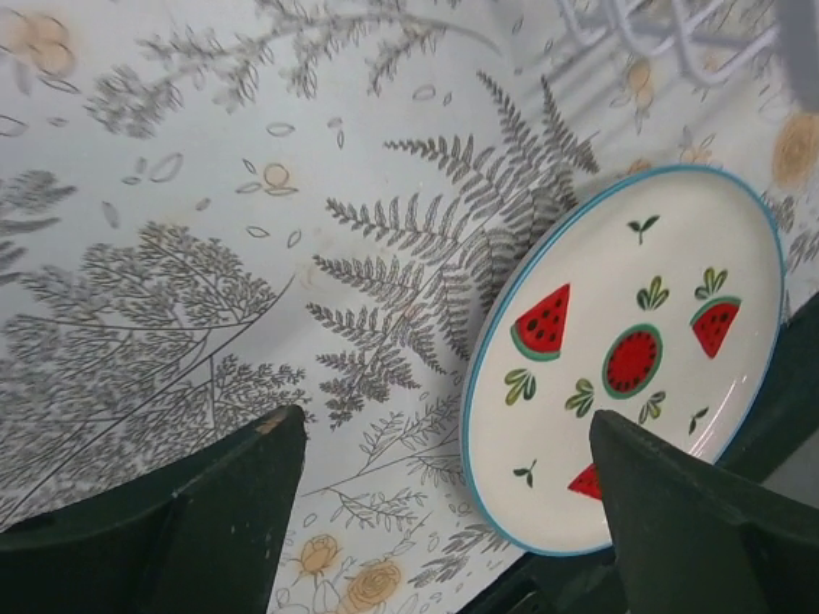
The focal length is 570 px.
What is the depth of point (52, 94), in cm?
14.8
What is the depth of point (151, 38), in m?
0.154
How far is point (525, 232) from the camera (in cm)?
23.8
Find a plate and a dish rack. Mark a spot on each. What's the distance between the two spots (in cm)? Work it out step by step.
Plate: at (638, 312), depth ≈ 28.2 cm
Dish rack: at (799, 35), depth ≈ 27.2 cm
Offset across the image ≈ 15.3 cm
Depth offset = 28.2 − 27.2 = 1.0 cm
Straight-line distance = √(offset across the image² + depth offset²) = √(15.3² + 1.0²) = 15.3 cm
